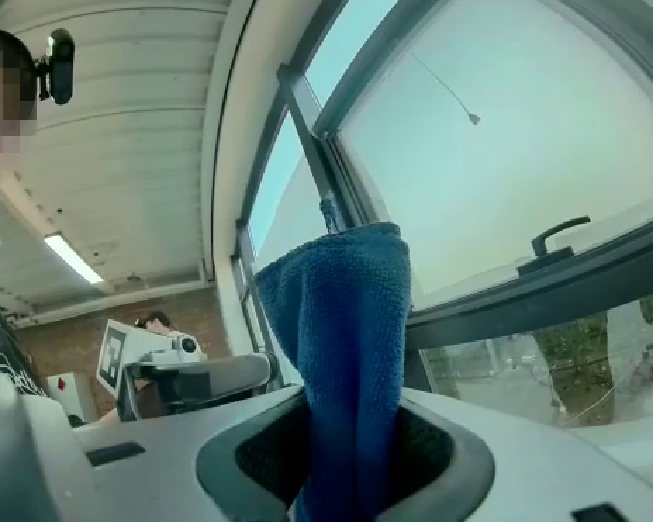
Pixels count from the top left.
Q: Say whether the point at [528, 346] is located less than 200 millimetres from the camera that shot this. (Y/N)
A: N
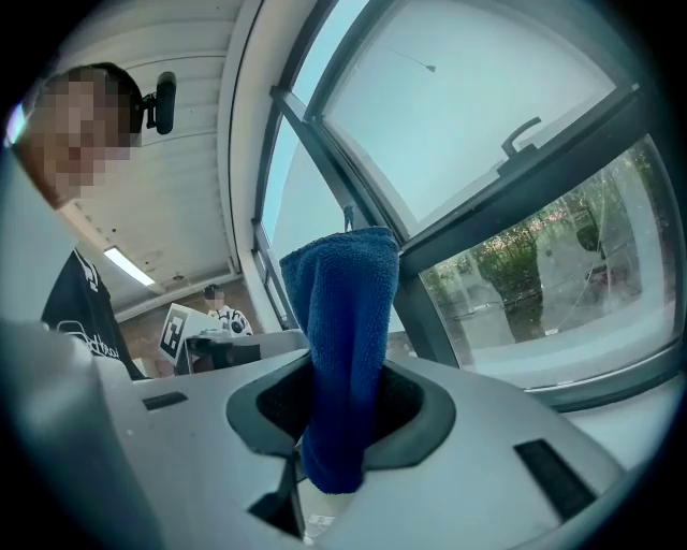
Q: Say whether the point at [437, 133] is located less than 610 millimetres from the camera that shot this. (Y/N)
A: Y
